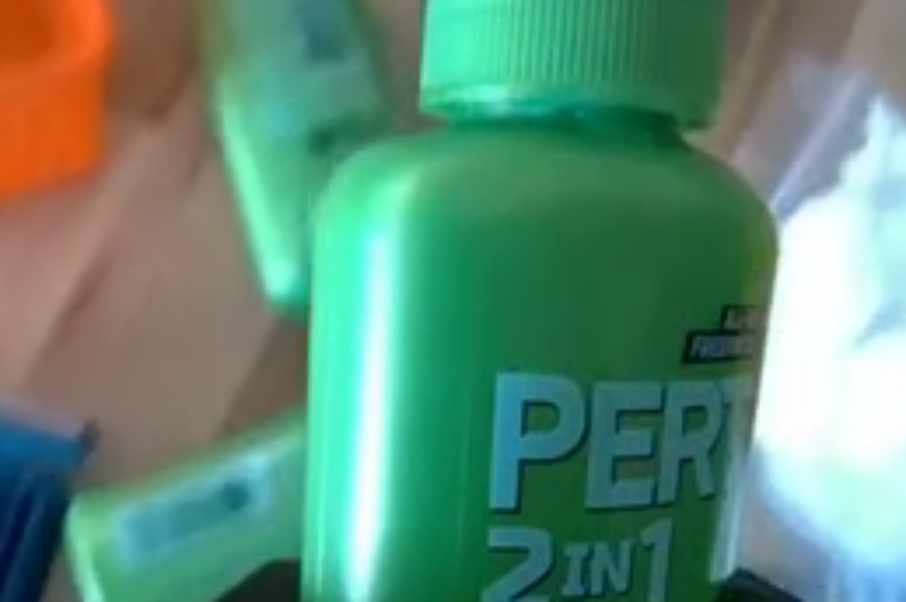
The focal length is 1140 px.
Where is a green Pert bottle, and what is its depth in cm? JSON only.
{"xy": [543, 243], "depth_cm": 7.7}
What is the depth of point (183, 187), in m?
0.26
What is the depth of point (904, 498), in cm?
21.7
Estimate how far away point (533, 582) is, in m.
0.08
